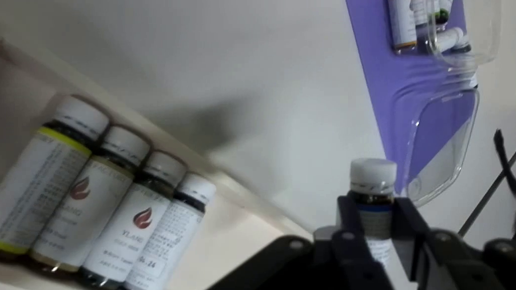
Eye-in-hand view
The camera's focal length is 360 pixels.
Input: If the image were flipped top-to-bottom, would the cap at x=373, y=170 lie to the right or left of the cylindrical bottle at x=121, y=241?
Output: right
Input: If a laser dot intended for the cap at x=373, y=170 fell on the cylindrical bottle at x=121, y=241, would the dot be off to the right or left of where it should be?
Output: left
